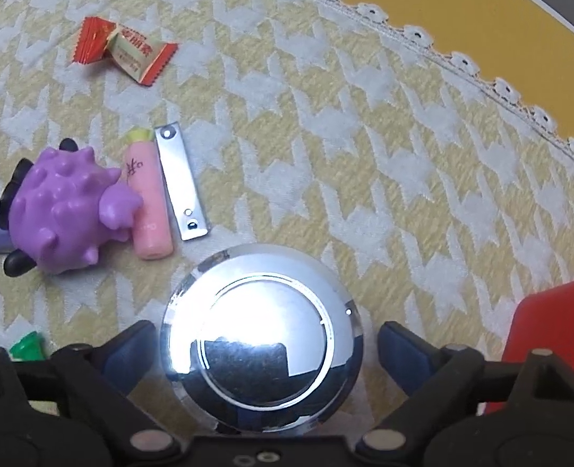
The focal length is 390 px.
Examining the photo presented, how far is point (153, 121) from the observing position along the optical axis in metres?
0.184

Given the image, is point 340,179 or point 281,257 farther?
point 340,179

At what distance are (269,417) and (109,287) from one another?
8.8 cm

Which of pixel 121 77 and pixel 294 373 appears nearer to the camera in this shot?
pixel 294 373

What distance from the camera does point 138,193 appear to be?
0.145 m

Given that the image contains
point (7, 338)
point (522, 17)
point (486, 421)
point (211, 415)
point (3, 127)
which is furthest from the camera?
point (522, 17)

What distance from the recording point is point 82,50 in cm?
17.2

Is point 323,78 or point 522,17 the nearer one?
point 323,78

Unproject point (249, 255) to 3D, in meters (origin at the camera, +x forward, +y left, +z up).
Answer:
(0.134, 0.013, -0.008)

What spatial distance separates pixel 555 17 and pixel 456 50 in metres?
0.177

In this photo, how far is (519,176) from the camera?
0.666 feet

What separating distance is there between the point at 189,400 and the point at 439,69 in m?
0.227

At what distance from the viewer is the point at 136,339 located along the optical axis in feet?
0.356

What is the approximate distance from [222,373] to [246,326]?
17mm

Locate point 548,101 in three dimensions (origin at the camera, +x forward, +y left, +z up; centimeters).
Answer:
(22.9, -19.1, 9.5)

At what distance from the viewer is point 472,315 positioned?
17.3 centimetres

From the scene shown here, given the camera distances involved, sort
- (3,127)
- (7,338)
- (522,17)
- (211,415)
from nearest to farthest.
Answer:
(211,415) < (7,338) < (3,127) < (522,17)

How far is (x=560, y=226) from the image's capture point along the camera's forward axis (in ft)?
0.647

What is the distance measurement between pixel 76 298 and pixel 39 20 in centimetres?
19.5

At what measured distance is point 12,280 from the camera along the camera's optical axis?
0.150m

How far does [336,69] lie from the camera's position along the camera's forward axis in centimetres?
20.8

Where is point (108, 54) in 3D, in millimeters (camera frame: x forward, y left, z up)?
(183, 96, 97)

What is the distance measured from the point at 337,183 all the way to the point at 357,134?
31mm
